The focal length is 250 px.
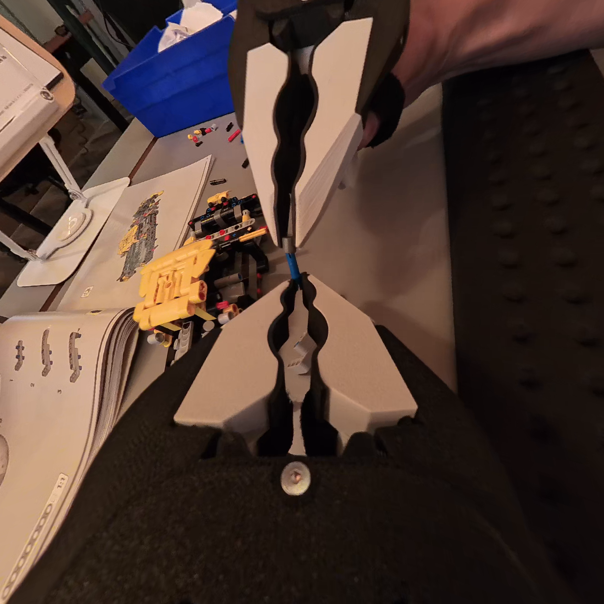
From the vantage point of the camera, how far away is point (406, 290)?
18.0 centimetres

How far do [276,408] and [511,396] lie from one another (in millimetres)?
114

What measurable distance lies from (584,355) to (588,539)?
0.070m

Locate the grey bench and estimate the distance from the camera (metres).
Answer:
(392,261), 0.194 metres

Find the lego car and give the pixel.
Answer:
(183, 288)

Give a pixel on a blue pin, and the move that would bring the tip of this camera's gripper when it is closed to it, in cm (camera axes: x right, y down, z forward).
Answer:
(293, 265), offset (-0.5, -0.6, -1.4)

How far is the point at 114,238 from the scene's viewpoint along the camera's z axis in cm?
37.5

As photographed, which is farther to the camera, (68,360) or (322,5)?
(68,360)

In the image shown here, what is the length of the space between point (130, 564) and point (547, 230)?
21.3cm

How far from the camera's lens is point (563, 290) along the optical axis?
128 millimetres

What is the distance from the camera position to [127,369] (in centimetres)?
23.6

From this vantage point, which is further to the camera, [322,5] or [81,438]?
[81,438]

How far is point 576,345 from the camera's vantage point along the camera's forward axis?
11.7 cm

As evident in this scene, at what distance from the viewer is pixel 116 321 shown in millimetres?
232

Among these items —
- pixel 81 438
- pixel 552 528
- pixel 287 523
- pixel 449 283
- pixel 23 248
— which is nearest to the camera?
pixel 287 523

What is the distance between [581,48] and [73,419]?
51.2 cm

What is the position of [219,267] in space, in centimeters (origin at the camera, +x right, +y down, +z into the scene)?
(-7.8, -3.2, 23.9)

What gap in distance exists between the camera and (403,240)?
198 millimetres

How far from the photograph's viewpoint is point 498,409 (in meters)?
0.118

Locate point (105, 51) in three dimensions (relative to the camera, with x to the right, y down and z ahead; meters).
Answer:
(-1.888, -2.405, 2.432)
